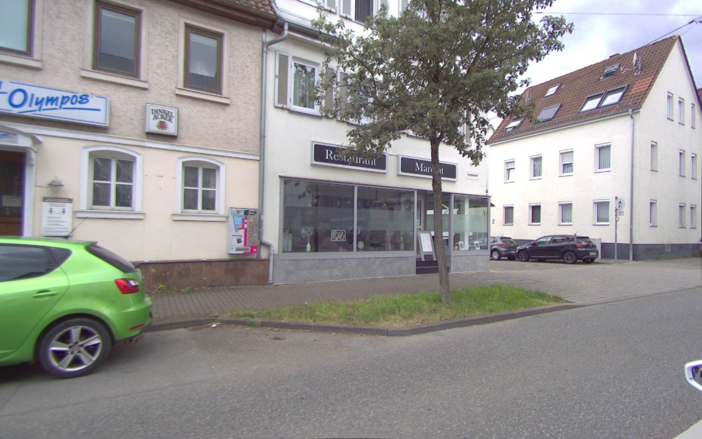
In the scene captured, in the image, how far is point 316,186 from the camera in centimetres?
1489

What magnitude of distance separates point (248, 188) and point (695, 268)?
1724cm

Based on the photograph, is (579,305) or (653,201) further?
(653,201)

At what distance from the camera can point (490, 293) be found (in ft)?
25.9

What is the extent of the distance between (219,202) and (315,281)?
3014 millimetres

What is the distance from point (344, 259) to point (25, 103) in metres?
7.38

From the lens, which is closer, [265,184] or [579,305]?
[579,305]

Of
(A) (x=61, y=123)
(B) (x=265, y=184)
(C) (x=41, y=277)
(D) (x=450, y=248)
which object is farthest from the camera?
(D) (x=450, y=248)

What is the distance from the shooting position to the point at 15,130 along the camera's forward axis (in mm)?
6185

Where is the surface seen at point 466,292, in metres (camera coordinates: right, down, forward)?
(2.54, 1.53, 8.10)

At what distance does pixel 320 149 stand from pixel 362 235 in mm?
3051

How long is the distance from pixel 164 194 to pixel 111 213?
1051 mm

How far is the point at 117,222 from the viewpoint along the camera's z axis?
739 cm

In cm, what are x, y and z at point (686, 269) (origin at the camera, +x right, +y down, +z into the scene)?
(1307, 178, 1415)

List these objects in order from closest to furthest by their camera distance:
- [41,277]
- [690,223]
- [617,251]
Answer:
[41,277], [617,251], [690,223]

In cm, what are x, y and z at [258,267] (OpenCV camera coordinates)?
(-231, 106, 875)

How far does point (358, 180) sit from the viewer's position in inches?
403

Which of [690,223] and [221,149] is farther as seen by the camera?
[690,223]

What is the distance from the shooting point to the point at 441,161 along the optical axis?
12058 mm

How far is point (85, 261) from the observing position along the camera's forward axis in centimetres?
393

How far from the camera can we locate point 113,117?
24.3 feet

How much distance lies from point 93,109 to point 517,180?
23.8 meters

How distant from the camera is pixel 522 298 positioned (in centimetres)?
741
